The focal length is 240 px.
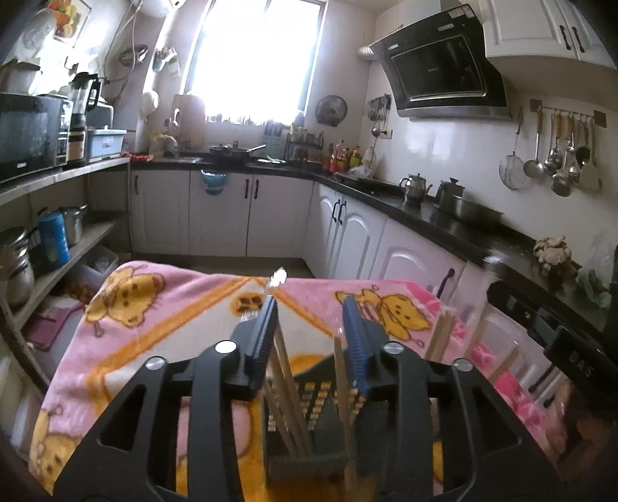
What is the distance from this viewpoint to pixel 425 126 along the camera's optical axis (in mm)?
1305

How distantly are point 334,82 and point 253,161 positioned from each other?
3.732 feet

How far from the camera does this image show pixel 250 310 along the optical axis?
17.08 inches

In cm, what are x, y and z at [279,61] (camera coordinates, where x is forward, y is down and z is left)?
(169.7, -170.0, 26.7)

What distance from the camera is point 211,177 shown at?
1289mm

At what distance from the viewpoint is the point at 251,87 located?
1.731 m

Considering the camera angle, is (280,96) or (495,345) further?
(280,96)

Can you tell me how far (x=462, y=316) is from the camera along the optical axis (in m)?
0.526

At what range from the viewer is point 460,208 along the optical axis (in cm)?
86.1

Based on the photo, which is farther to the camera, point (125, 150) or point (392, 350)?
point (125, 150)

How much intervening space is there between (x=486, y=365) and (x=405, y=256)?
0.484 meters

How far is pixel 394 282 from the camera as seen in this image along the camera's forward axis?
2.109ft

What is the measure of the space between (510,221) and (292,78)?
6.729 ft

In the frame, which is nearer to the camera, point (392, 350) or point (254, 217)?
point (392, 350)

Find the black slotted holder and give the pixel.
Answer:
[309, 432]

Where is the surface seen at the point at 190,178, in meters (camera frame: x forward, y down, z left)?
(1.332, -0.428, 0.747)

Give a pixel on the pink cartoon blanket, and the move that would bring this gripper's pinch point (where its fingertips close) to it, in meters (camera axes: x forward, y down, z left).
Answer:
(154,309), offset (0.235, 0.082, 0.287)

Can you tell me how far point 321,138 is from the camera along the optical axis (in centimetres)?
195.5

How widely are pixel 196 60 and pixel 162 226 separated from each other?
152.9cm
